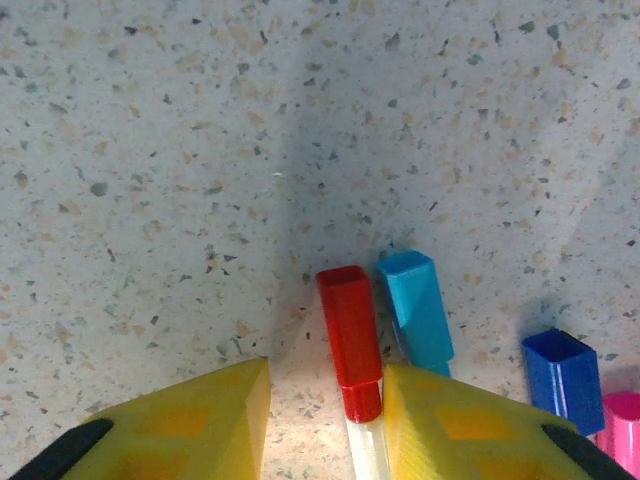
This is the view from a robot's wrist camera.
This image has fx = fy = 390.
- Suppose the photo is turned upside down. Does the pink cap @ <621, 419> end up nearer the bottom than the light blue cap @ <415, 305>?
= no
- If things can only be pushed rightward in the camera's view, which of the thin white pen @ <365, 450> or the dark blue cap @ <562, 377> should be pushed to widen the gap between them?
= the dark blue cap
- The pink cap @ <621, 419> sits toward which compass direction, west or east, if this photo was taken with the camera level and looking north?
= east
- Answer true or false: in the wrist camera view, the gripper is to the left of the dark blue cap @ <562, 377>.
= true
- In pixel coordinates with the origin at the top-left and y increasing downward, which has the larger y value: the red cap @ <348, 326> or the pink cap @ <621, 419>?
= the pink cap
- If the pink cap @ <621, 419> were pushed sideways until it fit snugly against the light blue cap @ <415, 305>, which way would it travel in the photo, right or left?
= left
